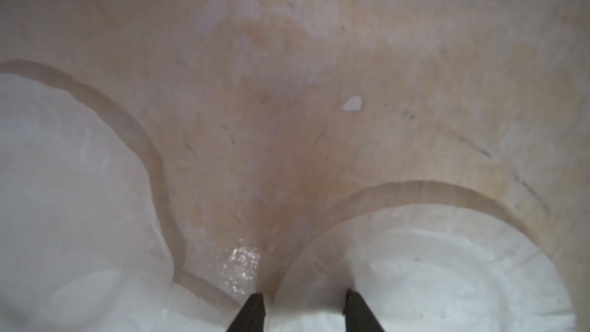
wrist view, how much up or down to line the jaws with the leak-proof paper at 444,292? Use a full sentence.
In the gripper's frame, the leak-proof paper at 444,292 sits relative to its pointing line, up or down, at 0.8 cm up.

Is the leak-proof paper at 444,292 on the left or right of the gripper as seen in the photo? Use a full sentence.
From the hand's current position, the leak-proof paper at 444,292 is to the right.

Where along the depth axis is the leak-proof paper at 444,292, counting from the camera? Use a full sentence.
The leak-proof paper at 444,292 appears at a camera distance of 9.2 cm.

